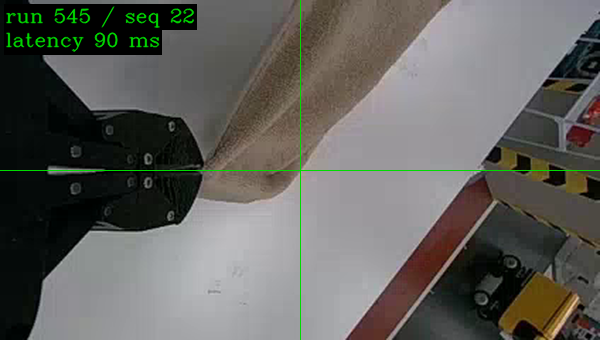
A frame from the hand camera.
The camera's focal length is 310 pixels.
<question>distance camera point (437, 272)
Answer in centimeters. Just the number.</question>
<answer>272.3</answer>
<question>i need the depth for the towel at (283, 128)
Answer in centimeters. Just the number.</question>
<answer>27.6</answer>
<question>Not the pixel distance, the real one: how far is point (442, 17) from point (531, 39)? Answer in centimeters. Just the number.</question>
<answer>24.4</answer>
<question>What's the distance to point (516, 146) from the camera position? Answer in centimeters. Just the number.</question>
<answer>204.4</answer>
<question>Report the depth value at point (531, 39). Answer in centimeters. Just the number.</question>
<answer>49.7</answer>
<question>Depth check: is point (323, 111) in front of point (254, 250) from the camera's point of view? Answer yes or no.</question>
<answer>yes</answer>
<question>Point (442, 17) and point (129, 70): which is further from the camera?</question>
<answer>point (442, 17)</answer>
